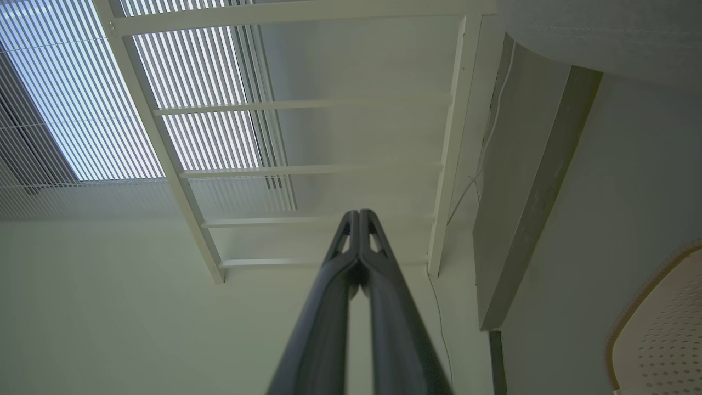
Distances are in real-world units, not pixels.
Question: What's the straight distance from the point at x=157, y=334 over to the point at x=414, y=187? A rough figure will do.
Answer: Approximately 46 in

Question: i need the depth for the point at x=157, y=334
A rough figure will do.
Answer: Approximately 40 in

Question: Is the point at x=91, y=237 nearer the camera than the point at x=532, y=280 is? Yes or no?
Answer: No

